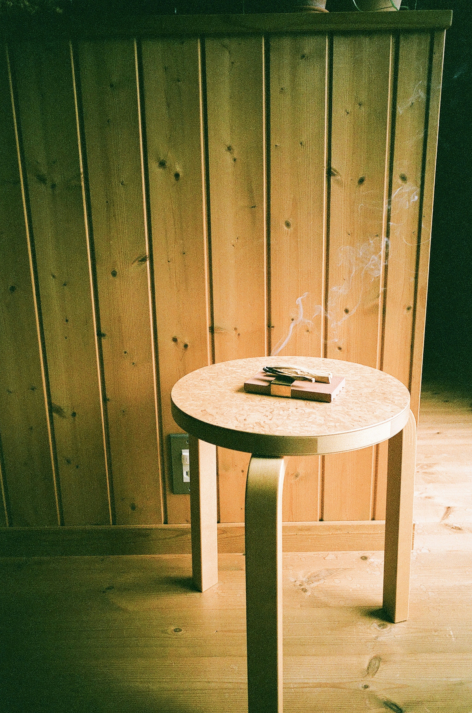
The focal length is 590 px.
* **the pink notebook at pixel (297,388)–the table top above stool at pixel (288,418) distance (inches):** 3.5
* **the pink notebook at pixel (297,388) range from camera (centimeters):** 90.6
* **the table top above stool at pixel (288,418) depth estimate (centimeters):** 82.8
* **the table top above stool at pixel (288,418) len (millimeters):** 338
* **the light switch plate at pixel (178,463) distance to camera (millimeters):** 1206
